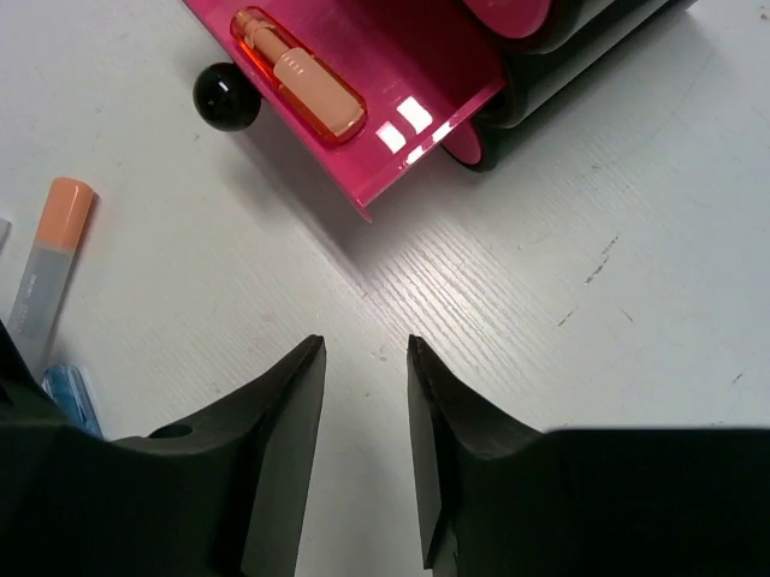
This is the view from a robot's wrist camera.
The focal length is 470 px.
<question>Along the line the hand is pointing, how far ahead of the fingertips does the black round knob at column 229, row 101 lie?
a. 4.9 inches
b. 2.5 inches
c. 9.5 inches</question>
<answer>a.</answer>
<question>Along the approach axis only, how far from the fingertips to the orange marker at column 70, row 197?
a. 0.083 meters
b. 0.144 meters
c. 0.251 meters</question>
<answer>b.</answer>
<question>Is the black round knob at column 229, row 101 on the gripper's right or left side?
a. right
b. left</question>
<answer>b.</answer>
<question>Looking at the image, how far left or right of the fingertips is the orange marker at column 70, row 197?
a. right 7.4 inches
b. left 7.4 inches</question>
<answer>b.</answer>
